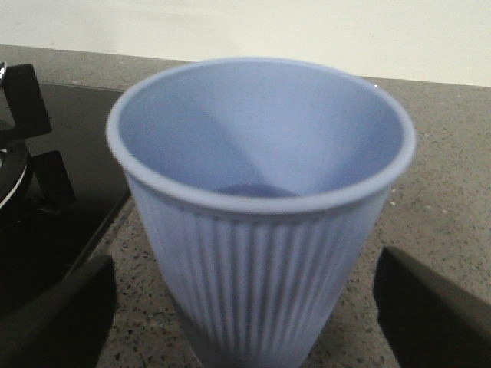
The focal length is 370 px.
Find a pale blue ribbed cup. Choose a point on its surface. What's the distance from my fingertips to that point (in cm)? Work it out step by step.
Where the fingertips would meet: pixel (250, 277), depth ~ 11.7 cm
Pale blue ribbed cup: pixel (302, 146), depth ~ 15.0 cm
Ahead = object depth - fingertip depth = 15.0 - 11.7 = 3.3 cm
Right of the fingertips ~ 2.1 cm
Down from the fingertips ~ -4.4 cm
Distance = sqrt(ahead**2 + right**2 + down**2) = sqrt(3.3**2 + 2.1**2 + (-4.4)**2) = 5.9 cm
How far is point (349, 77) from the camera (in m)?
0.131
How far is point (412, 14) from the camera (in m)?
0.361
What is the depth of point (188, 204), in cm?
8.5
